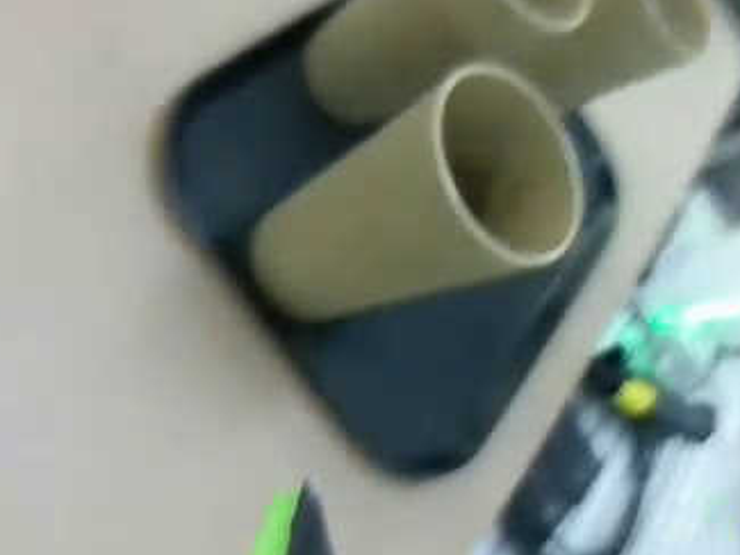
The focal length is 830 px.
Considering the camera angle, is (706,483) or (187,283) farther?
(706,483)

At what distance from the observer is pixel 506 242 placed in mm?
374

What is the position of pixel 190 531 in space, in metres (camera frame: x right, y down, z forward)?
(-0.087, 0.121, 0.379)

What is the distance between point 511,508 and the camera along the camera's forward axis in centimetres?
68.7

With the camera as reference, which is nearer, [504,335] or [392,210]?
[392,210]

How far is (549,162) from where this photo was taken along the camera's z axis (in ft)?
1.193

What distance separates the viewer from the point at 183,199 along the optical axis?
0.414m

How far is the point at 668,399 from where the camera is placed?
2.677 feet

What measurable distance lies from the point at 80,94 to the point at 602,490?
62.3 cm

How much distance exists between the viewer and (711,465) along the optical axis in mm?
919

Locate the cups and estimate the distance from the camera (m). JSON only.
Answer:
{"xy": [424, 201], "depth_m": 0.319}

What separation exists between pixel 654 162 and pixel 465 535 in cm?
39.7

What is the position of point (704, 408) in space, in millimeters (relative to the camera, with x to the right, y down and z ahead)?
(358, 149, 846)

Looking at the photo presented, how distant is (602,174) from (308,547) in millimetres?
567

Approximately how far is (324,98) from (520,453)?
0.254m

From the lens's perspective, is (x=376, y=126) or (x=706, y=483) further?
(x=706, y=483)

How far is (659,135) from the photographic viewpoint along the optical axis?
0.726 meters

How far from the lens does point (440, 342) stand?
0.502 m
